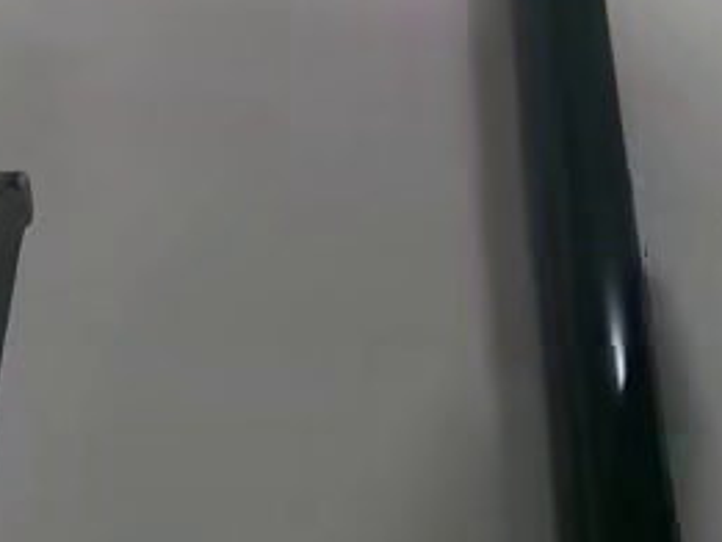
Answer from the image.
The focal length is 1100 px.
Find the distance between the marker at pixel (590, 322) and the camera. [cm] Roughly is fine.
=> About 11 centimeters.
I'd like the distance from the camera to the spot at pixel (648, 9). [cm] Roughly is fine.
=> I'd estimate 13 centimeters.
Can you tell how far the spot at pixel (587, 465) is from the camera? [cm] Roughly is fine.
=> It's roughly 11 centimeters from the lens.
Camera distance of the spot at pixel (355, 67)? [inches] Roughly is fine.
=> Close to 5 inches.
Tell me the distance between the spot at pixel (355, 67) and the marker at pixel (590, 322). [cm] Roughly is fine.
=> They're about 4 centimeters apart.
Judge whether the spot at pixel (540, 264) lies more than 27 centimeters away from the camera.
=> nope
